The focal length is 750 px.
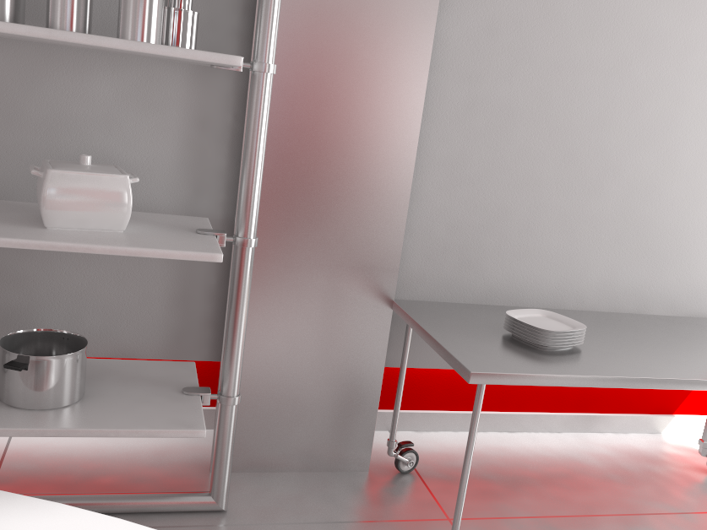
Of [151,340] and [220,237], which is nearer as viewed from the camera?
[220,237]

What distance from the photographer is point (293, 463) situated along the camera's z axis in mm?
2762

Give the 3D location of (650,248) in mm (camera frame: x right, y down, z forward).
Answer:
(1195, -66, 3019)

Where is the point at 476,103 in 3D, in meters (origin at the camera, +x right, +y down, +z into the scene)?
(0.44, -0.58, 2.68)

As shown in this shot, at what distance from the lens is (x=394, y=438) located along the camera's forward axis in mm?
2797

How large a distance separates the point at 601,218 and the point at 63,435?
81.8 inches

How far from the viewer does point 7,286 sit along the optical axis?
2420 millimetres

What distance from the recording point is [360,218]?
2.60 metres

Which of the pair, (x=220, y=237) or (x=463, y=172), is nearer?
(x=220, y=237)

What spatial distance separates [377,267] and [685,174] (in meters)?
1.32

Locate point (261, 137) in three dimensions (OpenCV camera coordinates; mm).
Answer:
(-267, -371, 2175)

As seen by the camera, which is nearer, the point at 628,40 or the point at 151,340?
the point at 151,340

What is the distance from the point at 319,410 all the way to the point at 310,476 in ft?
0.82

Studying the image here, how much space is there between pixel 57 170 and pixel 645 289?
7.49ft

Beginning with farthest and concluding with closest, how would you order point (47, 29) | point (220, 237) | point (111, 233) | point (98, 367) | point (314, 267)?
point (314, 267), point (98, 367), point (220, 237), point (111, 233), point (47, 29)

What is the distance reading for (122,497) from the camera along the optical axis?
234cm

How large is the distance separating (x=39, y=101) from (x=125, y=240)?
2.17 ft

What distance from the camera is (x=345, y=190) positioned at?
2561 mm

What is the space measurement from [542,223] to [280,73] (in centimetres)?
116

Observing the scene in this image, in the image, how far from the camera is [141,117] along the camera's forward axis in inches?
94.6

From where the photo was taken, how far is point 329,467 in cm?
280

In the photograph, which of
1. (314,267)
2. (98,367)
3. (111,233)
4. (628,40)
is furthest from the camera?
(628,40)

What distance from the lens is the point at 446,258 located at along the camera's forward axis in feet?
9.18
